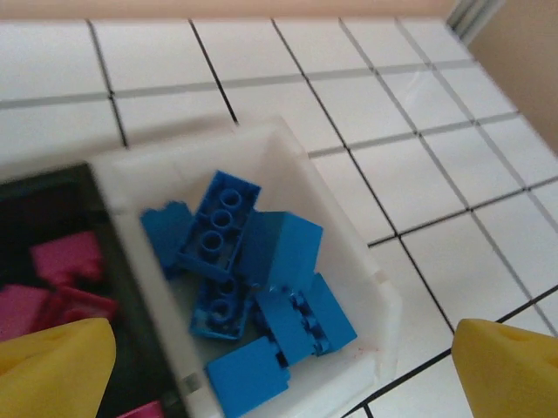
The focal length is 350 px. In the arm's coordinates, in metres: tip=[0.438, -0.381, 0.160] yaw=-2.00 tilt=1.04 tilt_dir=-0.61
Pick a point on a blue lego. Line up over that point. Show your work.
Blue lego: pixel (247, 376)
Spot straight below the gripper: (220, 377)
Offset right in the image ≈ 0.015 m
Offset up in the image ≈ 0.001 m
Image right, in the arm's axes = (cos(yaw), sin(yaw)) = (cos(-2.00), sin(-2.00)) = (-0.416, -0.909)
Image up, in the arm's axes = (-sin(yaw), cos(yaw)) = (0.909, -0.416)
Move = offset right × image right + offset up × image up = 0.015 × (-0.416, -0.909) + 0.001 × (0.909, -0.416) = (-0.005, -0.014) m
New position = tip + move = (0.438, -0.381) + (-0.005, -0.014) = (0.433, -0.395) m
Distance to move = √((-0.005)² + (-0.014)²) = 0.015 m
Lined up before the move (within 0.02 m)? 0.015 < 0.02, so yes
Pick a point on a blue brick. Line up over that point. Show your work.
Blue brick: pixel (282, 241)
Spot straight below the gripper: (220, 377)
Offset right in the image ≈ 0.021 m
Offset up in the image ≈ 0.064 m
Image right, in the arm's axes = (cos(yaw), sin(yaw)) = (cos(-2.00), sin(-2.00)) = (-0.416, -0.909)
Image up, in the arm's axes = (-sin(yaw), cos(yaw)) = (0.909, -0.416)
Move = offset right × image right + offset up × image up = 0.021 × (-0.416, -0.909) + 0.064 × (0.909, -0.416) = (0.049, -0.046) m
New position = tip + move = (0.438, -0.381) + (0.049, -0.046) = (0.487, -0.427) m
Distance to move = √(0.049² + (-0.046)²) = 0.067 m
Lined up before the move (within 0.02 m)? 0.067 ≥ 0.02, so no
